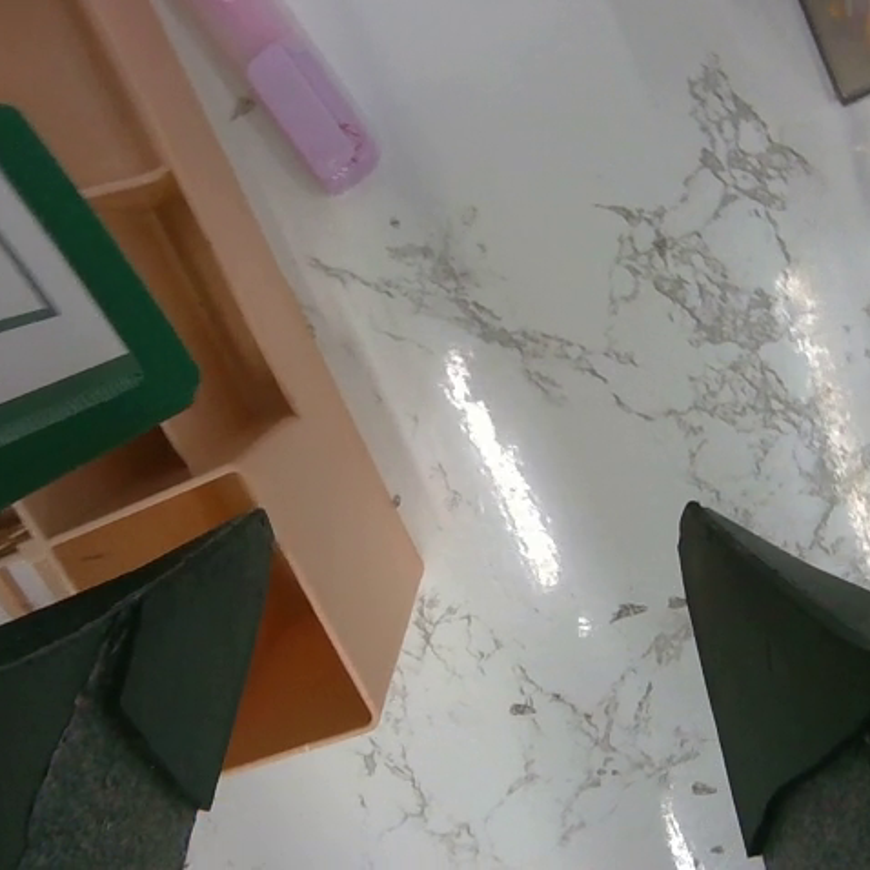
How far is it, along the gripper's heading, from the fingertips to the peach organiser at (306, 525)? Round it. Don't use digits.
Three centimetres.
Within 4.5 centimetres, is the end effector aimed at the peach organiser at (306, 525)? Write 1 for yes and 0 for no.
0
